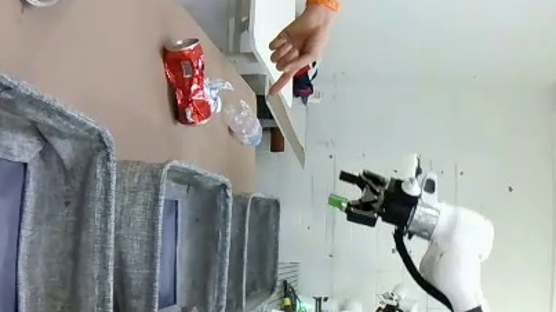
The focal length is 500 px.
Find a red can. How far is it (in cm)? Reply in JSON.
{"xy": [184, 55], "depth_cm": 67.1}
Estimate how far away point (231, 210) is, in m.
0.759
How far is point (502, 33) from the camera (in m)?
2.576
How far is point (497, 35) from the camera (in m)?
2.600
